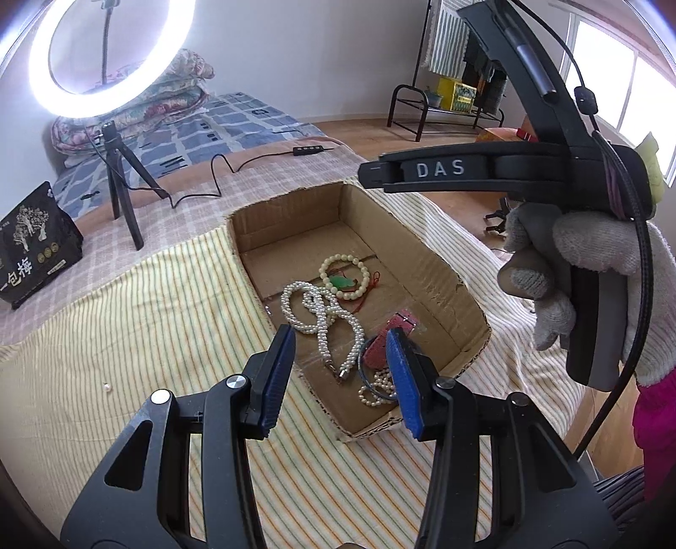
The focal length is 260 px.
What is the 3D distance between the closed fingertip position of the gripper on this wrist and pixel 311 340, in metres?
0.123

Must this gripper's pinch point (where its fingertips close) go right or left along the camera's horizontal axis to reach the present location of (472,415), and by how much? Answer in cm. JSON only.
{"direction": "right", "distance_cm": 3.8}

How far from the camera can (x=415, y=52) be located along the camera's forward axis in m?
1.568

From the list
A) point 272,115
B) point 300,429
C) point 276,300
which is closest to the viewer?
point 300,429

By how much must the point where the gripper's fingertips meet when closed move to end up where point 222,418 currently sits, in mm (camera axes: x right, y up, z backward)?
(-33, -9, 70)

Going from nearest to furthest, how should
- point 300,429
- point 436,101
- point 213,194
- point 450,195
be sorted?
point 300,429 → point 213,194 → point 450,195 → point 436,101

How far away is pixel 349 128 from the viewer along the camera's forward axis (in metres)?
1.647

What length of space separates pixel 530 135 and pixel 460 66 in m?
0.825

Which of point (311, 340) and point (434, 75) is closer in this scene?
point (311, 340)

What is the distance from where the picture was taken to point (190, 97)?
0.772 meters

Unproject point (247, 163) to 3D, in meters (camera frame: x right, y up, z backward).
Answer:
(-0.190, 0.214, -0.490)

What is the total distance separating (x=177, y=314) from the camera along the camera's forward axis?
24.8 centimetres

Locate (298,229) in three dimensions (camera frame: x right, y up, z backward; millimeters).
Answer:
(-53, 49, -337)

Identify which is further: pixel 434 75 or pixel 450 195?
pixel 434 75

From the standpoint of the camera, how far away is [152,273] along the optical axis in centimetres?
27.8

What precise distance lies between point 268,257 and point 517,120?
10.190 feet

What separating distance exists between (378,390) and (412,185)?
7.08 inches

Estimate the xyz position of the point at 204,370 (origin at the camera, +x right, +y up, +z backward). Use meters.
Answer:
(-0.129, -0.100, -0.211)

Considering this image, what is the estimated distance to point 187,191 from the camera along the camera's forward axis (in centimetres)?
40.8

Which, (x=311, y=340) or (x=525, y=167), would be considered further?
(x=311, y=340)

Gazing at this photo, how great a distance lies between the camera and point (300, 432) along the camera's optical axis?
188 millimetres

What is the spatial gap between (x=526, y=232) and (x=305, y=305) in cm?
21.3

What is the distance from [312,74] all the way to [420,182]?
181.1 cm

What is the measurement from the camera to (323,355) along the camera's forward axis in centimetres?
22.6

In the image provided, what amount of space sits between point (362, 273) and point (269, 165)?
321 mm

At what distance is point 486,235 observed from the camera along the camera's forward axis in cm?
97.6

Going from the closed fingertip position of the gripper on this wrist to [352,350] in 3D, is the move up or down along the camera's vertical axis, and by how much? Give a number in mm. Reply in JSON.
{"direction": "down", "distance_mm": 42}
